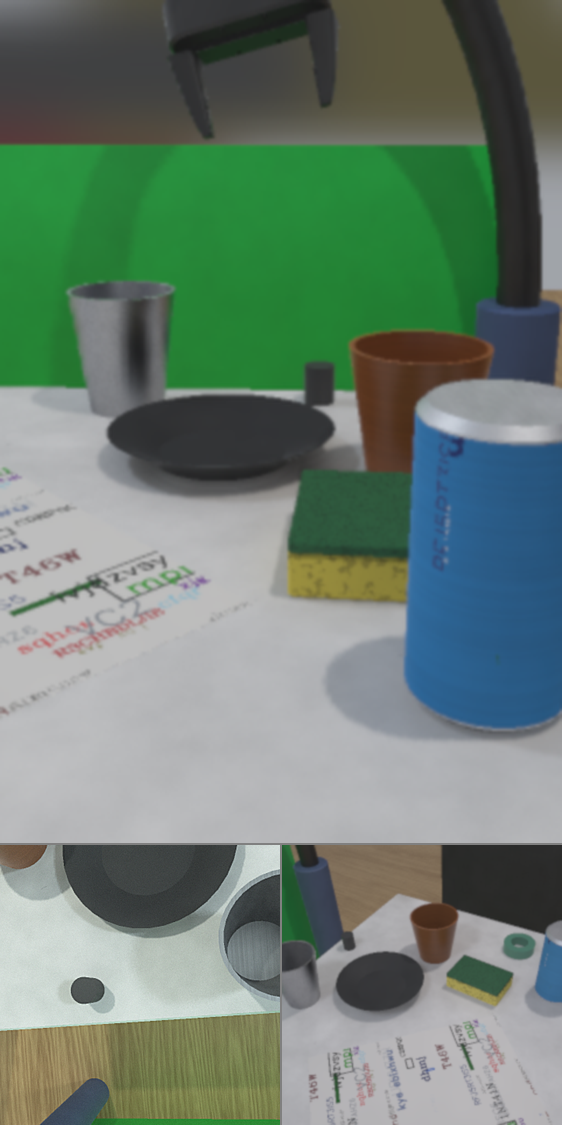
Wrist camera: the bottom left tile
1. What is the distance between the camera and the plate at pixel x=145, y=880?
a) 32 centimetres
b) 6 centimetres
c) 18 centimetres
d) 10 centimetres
a)
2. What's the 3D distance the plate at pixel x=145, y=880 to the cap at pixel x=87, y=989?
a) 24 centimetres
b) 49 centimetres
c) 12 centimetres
c)
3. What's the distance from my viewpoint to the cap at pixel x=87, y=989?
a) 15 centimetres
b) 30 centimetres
b)
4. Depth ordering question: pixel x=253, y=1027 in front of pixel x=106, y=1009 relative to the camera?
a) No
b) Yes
a)
